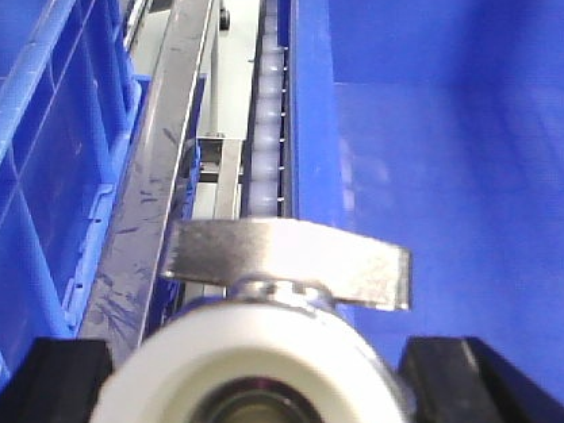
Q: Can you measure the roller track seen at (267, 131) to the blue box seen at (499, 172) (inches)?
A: 7
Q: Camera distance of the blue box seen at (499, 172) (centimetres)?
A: 51
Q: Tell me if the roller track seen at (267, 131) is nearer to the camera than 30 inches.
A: Yes
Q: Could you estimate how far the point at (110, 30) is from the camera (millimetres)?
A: 460
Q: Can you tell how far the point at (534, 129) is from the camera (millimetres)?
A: 541
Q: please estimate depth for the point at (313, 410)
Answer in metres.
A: 0.09
